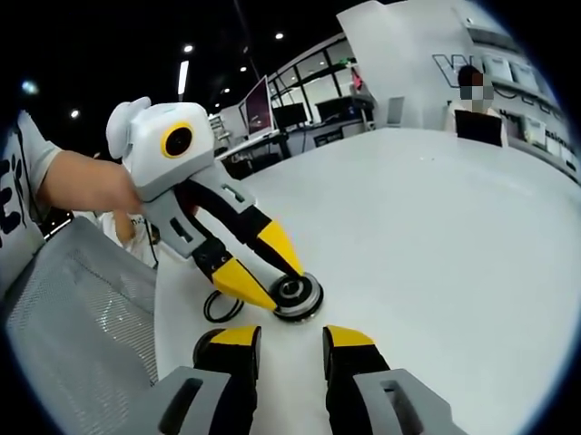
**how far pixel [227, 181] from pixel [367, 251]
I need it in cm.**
approx. 14.9 cm

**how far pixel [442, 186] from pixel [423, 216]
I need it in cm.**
approx. 11.3 cm

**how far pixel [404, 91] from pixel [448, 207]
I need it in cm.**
approx. 223.8 cm

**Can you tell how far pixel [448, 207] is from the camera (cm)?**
approx. 19.3 cm

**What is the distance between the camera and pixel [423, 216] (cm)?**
approx. 19.7 cm

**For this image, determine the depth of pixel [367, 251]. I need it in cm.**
approx. 18.1 cm

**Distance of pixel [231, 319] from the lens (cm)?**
approx. 15.5 cm

